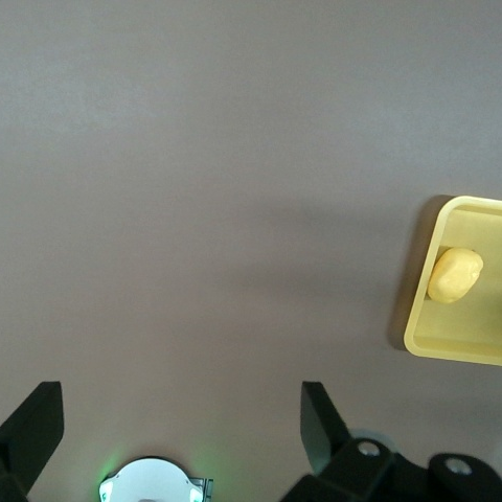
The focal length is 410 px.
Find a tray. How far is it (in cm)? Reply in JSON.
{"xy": [487, 340], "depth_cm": 67.1}
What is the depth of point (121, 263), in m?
0.632
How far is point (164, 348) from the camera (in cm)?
66.8
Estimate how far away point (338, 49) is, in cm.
55.9
